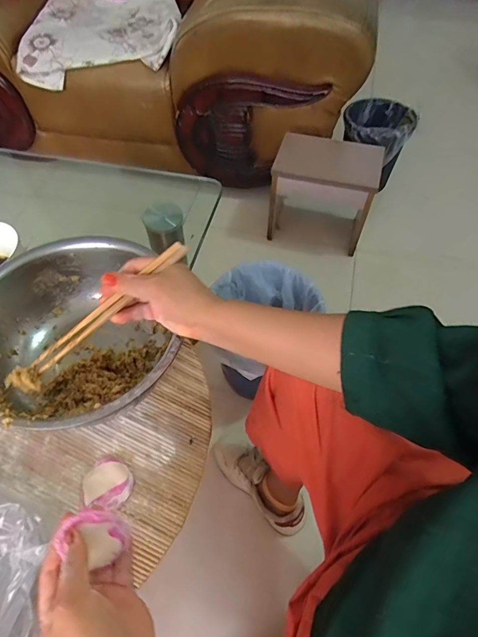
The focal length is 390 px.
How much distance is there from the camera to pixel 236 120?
46.19 inches

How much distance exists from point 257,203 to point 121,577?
1217 mm

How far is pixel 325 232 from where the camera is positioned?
1314mm

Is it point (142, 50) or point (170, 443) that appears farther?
point (142, 50)

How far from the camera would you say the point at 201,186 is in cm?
132.6

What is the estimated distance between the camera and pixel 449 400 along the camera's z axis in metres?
0.332

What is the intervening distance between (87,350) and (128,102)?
949 mm

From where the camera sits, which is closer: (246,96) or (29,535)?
(29,535)

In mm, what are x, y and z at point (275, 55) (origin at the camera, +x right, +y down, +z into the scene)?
(94, -684, 1046)

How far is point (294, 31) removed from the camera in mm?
972

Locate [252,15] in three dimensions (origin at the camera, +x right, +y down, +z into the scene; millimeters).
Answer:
(32, -736, 977)

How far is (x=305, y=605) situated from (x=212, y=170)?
124.8 centimetres

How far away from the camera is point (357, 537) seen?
452mm

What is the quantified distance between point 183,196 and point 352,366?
110.8 cm

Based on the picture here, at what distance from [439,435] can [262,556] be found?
610 mm

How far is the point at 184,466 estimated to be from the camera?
19.11 inches

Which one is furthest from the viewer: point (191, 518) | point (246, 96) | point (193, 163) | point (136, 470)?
point (193, 163)

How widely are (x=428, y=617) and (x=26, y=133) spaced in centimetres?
163.1

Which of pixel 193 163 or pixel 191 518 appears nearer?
pixel 191 518

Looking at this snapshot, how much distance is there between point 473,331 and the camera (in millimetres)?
359

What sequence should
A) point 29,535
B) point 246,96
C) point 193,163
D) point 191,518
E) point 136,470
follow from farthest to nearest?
point 193,163 > point 246,96 > point 191,518 > point 136,470 > point 29,535

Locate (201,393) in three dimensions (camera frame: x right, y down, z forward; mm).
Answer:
(-53, 105, 546)

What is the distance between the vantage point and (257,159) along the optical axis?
127.3 cm
